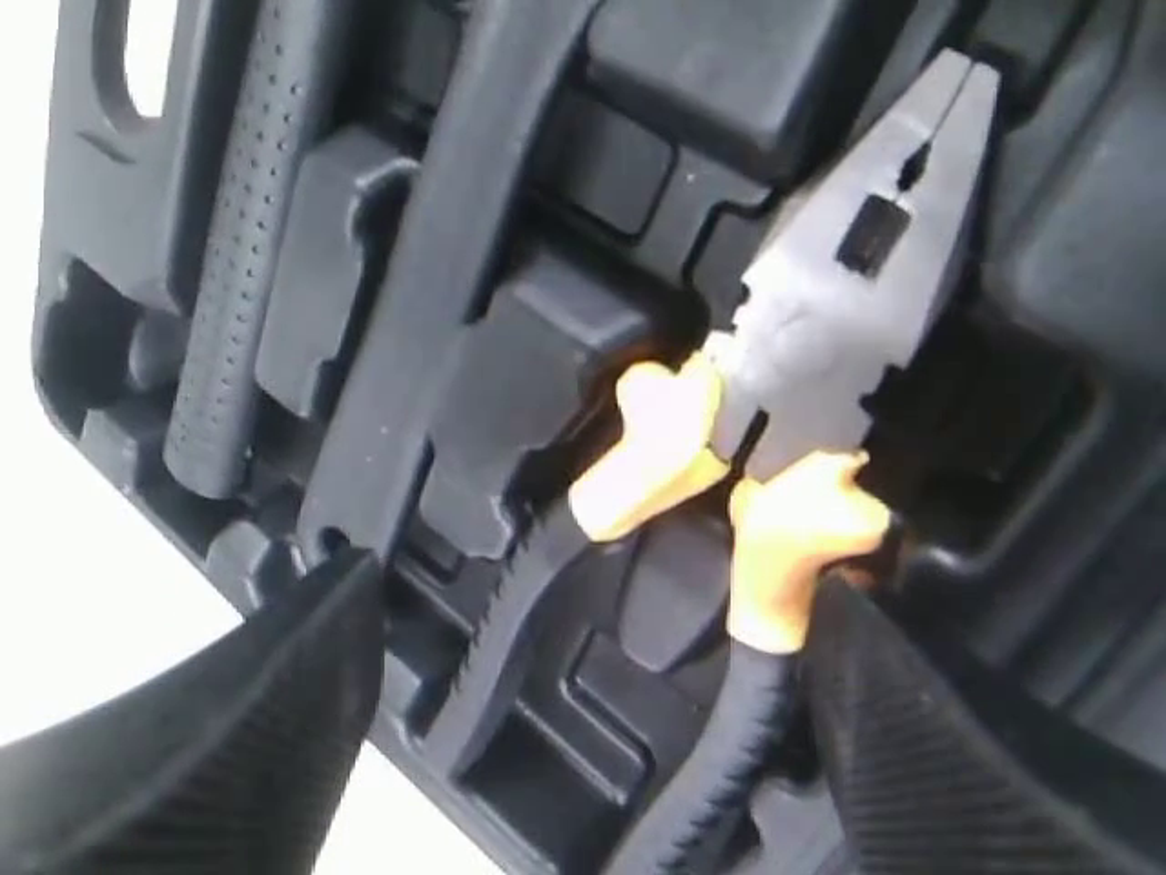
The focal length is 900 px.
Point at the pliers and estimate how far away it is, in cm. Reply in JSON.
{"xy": [851, 272], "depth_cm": 12.3}
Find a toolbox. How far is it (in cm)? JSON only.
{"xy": [350, 292], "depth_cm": 16.6}
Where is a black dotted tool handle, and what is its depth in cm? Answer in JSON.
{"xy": [301, 35], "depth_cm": 16.1}
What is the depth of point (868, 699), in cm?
9.9
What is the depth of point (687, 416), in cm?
13.7
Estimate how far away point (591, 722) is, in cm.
19.0
